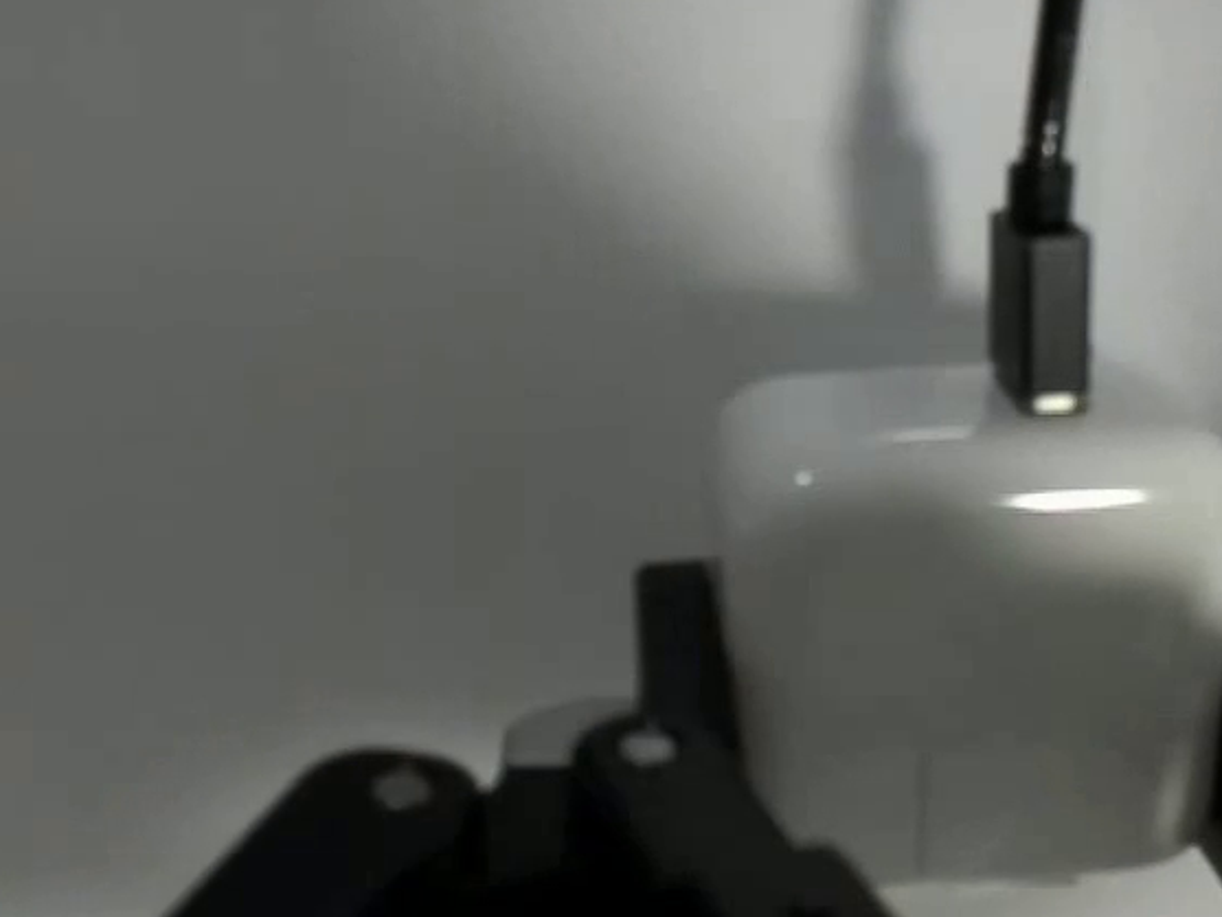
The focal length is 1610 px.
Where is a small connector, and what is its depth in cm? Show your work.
Location: (1041, 251)
Edge pixels: (1038, 161), (1038, 415)
Span in the image = 415 − 161 = 254 px
Physical span ≈ 2.3 cm
Distance from the camera = focal length × physical span / span in the image = 1610 × 2.3 / 254 = 14.6 cm
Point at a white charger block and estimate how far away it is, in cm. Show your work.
Location: (981, 553)
Edge pixels: (978, 366), (990, 875)
Span in the image = √((990 − 978)² + (875 − 366)²) = 509 px
Physical span ≈ 4.9 cm
Distance from the camera = focal length × physical span / span in the image = 1610 × 4.9 / 509 = 15.5 cm
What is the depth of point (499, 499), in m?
0.193
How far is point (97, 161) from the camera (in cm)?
19.9
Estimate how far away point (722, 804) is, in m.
0.116
